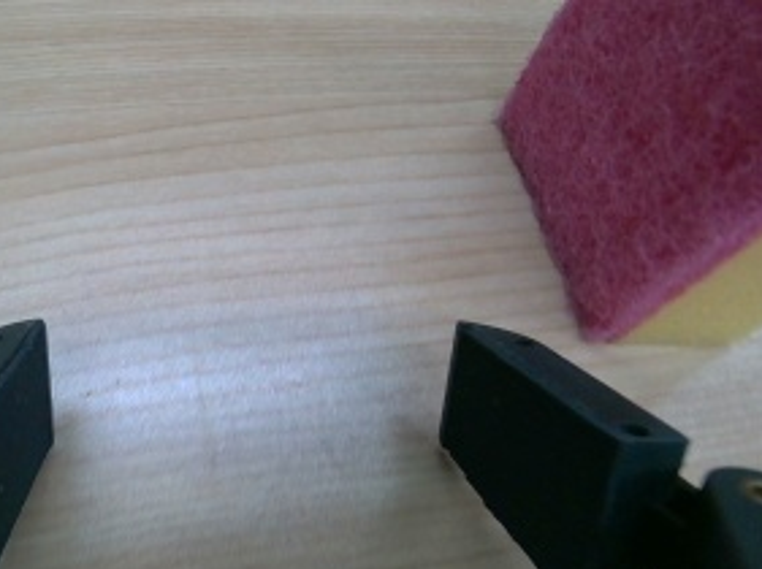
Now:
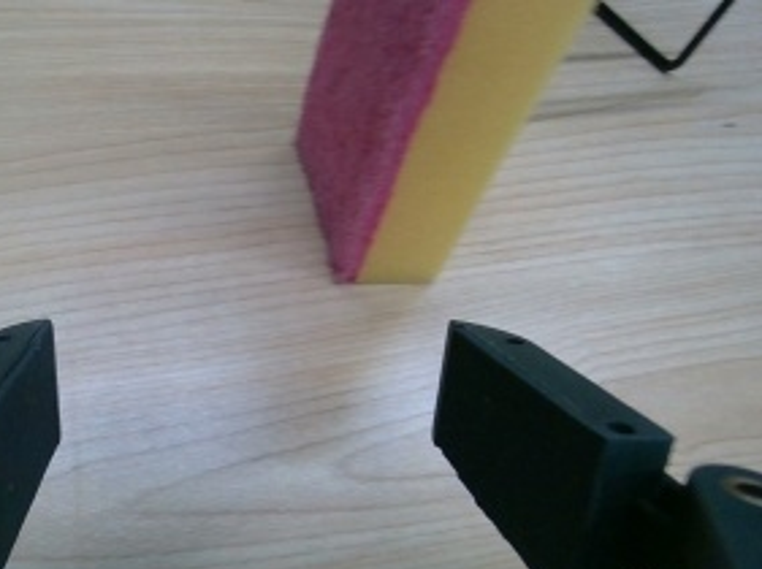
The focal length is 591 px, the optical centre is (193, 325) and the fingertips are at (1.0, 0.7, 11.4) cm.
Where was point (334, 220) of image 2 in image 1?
[574, 244]
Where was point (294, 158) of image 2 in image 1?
[499, 144]
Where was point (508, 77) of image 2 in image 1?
out of view
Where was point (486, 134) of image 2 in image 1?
out of view
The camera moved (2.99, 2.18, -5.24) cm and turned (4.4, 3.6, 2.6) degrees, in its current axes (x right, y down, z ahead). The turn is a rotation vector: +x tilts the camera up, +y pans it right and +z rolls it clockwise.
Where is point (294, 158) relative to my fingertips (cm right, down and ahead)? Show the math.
In image 1: (499, 144)
Lens distortion: small
Without the rotation = (499, 144) rotated by (-4.4, -3.6, -2.6) degrees = (441, 185)
Shift in x = 441 - 294 = 147 px
Pixels from centre = 441 - 193 = 248 px
Depth = (focal length * move right - pixels from centre * move ahead) / shift = (591 * 2.99 - 248 * (-5.24)) / 147 = (1767.09 - (-1299.52)) / 147 = 3066.61 / 147 = 20.9 cm
Right of the camera = (x - centre x) * depth / focal length = (294 - 193) * 20.9 / 591 = 3.6 cm
Down from the camera = (y - centre y) * depth / focal length = (158 - 325) * 20.9 / 591 = -5.9 cm
From the fingertips = (right, down, depth) - fingertips = (3.6, -5.9, 20.9) - (1.0, 0.7, 11.4) = (2.6, -6.6, 9.5) cm
Is that point where the fingertips would close? no
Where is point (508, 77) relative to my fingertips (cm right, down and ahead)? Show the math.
In image 1: out of view, so can't triangulate
Depth ≈ 12.0 cm
Right of the camera = (x - centre x) * depth / focal length = (508 - 193) * 12.0 / 591 = 6.4 cm
Down from the camera = (y - centre y) * depth / focal length = (77 - 325) * 12.0 / 591 = -5.0 cm
From the fingertips = (right, down, depth) - fingertips = (6.4, -5.0, 12.0) - (1.0, 0.7, 11.4) = (5.4, -5.7, 0.6) cm
Is that point where the fingertips would close? no
